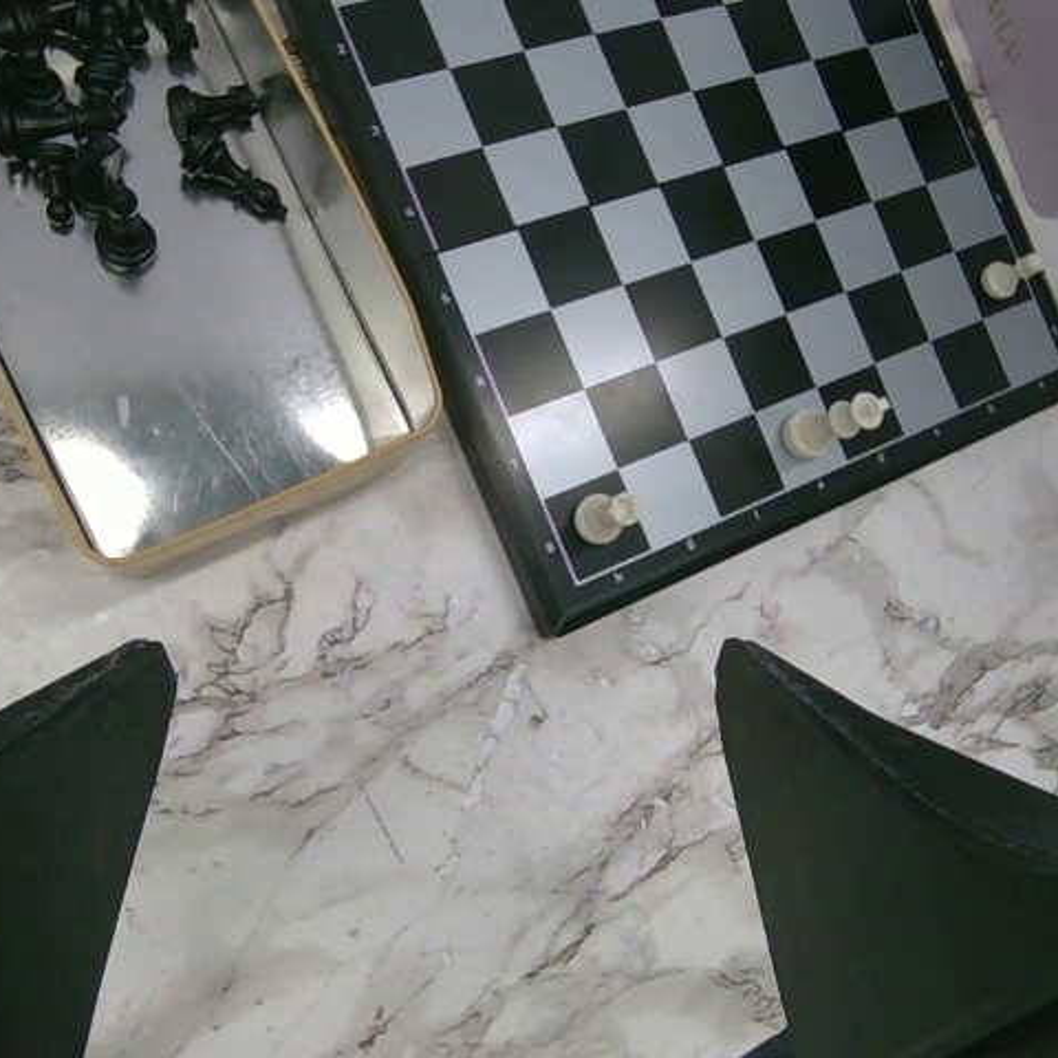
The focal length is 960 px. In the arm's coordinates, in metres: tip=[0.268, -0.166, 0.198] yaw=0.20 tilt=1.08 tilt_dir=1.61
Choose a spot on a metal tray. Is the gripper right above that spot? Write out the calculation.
Metal tray: pixel (214, 384)
Where the gripper would land: (306, 690)
Offset right in the picture: about -0.034 m
Offset up in the picture: about 0.102 m
Picture right, in the arm's axes = (cos(yaw), sin(yaw)) = (cos(0.20), sin(0.20)) = (0.980, 0.199)
Picture up, in the arm's axes = (-sin(yaw), cos(yaw)) = (-0.199, 0.980)
Move = offset right * picture right + offset up * picture up = -0.034 * (0.980, 0.199) + 0.102 * (-0.199, 0.980) = (-0.054, 0.093) m
Goal = tip + move = (0.268, -0.166) + (-0.054, 0.093) = (0.214, -0.073) m
Distance to move = sqrt((-0.054)^2 + 0.093^2) = 0.108 m
Lined up (within 0.02 m)? 0.108 >= 0.02, so no
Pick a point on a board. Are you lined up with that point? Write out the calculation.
Board: pixel (695, 210)
Where the gripper would land: (306, 690)
Offset right in the picture: about 0.141 m
Offset up in the picture: about 0.185 m
Picture right, in the arm's axes = (cos(yaw), sin(yaw)) = (cos(0.20), sin(0.20)) = (0.980, 0.199)
Picture up, in the arm's axes = (-sin(yaw), cos(yaw)) = (-0.199, 0.980)
Move = offset right * picture right + offset up * picture up = 0.141 * (0.980, 0.199) + 0.185 * (-0.199, 0.980) = (0.101, 0.209) m
Goal = tip + move = (0.268, -0.166) + (0.101, 0.209) = (0.369, 0.043) m
Distance to move = sqrt(0.101^2 + 0.209^2) = 0.232 m
Lined up (within 0.02 m)? 0.232 >= 0.02, so no
